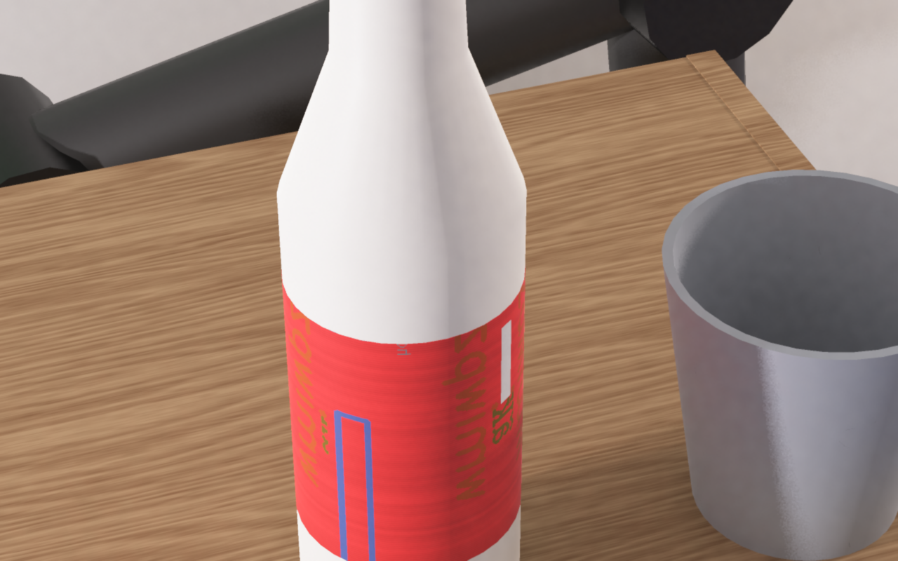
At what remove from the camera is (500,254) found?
52.7 cm

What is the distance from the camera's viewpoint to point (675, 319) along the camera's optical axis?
605 millimetres

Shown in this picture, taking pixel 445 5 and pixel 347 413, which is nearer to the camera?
pixel 445 5

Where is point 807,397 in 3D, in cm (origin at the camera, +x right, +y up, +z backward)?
(9.4, -3.1, -58.4)

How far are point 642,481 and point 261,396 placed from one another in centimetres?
12.2

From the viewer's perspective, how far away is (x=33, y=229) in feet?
2.505

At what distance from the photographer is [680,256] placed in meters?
0.622

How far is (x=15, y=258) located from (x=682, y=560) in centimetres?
25.7

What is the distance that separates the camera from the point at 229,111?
91.7 centimetres

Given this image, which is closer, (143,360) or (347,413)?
(347,413)

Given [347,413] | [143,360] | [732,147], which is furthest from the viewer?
[732,147]

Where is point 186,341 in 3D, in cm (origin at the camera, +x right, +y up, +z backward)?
(-8.4, -1.9, -71.5)

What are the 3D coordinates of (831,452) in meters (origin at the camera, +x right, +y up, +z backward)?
(0.102, -0.046, -0.599)

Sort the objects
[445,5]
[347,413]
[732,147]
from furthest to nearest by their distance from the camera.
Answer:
[732,147]
[347,413]
[445,5]

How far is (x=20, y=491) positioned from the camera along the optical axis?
65.9 centimetres

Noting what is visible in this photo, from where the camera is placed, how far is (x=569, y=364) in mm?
704

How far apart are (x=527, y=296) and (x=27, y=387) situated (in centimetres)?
16.3

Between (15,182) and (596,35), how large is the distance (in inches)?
9.62

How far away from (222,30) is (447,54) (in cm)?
65.7

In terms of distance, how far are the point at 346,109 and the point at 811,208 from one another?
187mm

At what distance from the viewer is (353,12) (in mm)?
495

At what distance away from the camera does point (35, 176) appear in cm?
90.4

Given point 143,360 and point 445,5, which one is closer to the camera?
point 445,5
